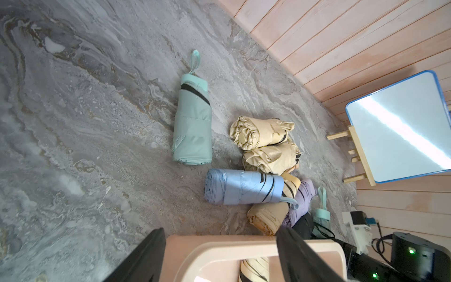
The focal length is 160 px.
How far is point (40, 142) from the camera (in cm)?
19.3
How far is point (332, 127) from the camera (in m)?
0.637
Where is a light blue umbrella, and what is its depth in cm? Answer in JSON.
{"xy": [191, 141], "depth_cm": 25.9}
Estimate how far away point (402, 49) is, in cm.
44.1
